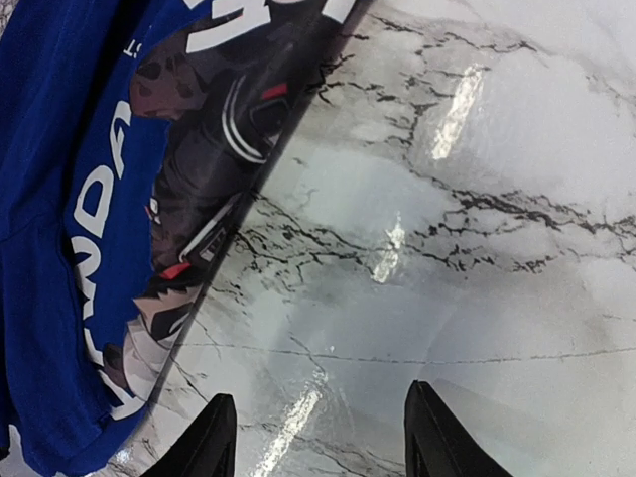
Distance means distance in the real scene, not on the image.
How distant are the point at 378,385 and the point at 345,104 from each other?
0.090m

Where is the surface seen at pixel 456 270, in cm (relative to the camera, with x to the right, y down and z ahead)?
(4.0, 0.9, 9.5)

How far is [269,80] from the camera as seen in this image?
0.089 meters

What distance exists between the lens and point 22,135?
0.114 m

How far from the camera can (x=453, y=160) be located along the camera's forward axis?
0.091 m

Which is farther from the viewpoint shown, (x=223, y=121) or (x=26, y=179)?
(x=26, y=179)

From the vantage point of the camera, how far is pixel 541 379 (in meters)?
0.089

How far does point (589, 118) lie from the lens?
0.250 feet

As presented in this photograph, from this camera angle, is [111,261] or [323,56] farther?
[111,261]

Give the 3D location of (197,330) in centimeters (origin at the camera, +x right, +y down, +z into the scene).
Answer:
(-4.7, 3.6, 12.7)

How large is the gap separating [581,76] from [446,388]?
10.6 cm

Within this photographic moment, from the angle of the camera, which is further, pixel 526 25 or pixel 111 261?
pixel 111 261

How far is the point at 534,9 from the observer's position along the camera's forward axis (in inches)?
2.99

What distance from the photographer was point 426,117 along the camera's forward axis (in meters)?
0.092

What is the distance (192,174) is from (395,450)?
4.54 inches

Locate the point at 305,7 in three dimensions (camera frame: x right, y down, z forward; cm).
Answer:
(-0.3, -6.5, 8.3)

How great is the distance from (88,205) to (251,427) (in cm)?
11.5

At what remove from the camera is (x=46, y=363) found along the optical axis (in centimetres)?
12.2

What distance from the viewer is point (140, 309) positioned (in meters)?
0.109

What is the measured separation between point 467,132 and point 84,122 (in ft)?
0.498

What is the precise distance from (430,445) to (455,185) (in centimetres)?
6.8
